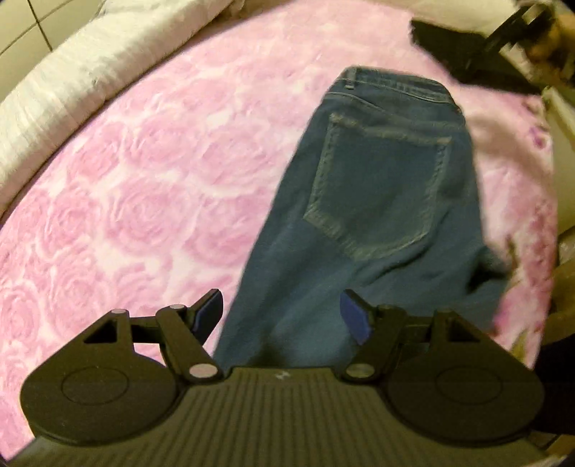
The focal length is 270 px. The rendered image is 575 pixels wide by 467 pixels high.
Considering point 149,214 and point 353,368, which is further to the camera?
point 149,214

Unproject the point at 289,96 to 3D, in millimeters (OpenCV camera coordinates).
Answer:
(3, -220, 374)

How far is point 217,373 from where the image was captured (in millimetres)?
62

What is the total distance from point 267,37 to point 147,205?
461 mm

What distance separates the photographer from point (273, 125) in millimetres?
347

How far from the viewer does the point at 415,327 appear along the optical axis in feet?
0.289

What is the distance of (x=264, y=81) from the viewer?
15.56 inches

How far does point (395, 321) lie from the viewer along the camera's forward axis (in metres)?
0.089

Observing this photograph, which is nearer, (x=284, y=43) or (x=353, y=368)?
(x=353, y=368)

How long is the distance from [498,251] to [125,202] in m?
0.486

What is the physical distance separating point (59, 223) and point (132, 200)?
6.10 inches

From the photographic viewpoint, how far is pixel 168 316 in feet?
0.300

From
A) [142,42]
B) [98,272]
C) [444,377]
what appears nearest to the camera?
[444,377]

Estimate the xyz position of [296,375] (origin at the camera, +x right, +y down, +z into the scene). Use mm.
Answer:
(3, 35, 62)

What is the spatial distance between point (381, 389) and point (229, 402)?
3.6 centimetres

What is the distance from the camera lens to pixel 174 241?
0.283 metres

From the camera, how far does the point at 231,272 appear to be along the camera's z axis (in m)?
0.266

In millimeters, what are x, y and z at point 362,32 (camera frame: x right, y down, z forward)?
(183, -502, 487)

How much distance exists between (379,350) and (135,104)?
20.89 inches

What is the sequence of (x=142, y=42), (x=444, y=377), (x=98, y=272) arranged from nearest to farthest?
1. (x=444, y=377)
2. (x=98, y=272)
3. (x=142, y=42)

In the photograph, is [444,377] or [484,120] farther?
[484,120]

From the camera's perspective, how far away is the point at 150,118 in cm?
37.4

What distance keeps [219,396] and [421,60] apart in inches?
25.54
